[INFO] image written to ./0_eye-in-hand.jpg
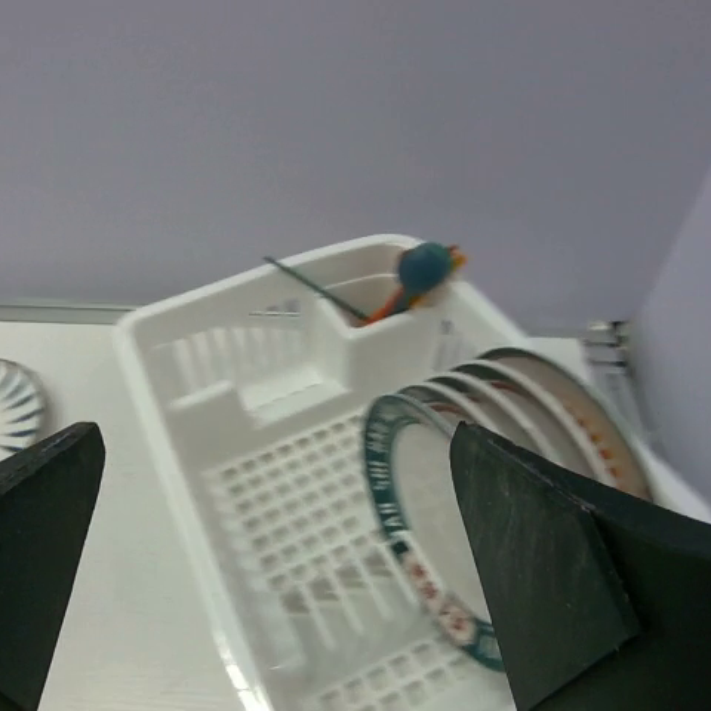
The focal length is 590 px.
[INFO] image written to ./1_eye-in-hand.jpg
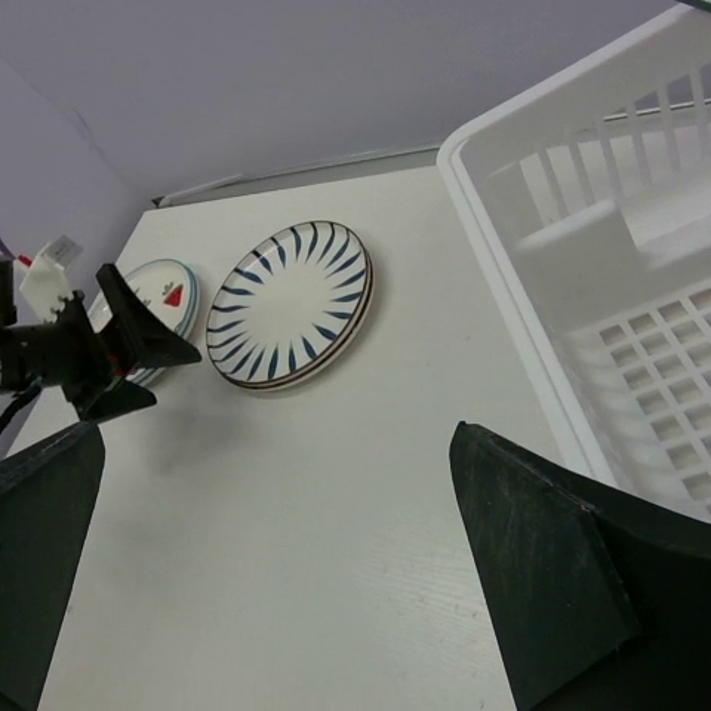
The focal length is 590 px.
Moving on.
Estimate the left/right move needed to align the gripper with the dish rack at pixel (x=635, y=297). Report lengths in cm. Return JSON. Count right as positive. {"right_cm": 25.1}
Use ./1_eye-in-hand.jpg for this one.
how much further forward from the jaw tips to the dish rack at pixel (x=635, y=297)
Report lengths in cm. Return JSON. {"estimate_cm": 21.5}
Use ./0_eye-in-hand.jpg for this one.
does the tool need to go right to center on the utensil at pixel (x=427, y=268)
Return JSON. {"estimate": true}
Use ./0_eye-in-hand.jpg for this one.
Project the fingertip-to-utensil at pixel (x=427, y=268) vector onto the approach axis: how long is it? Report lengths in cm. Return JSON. {"estimate_cm": 30.7}
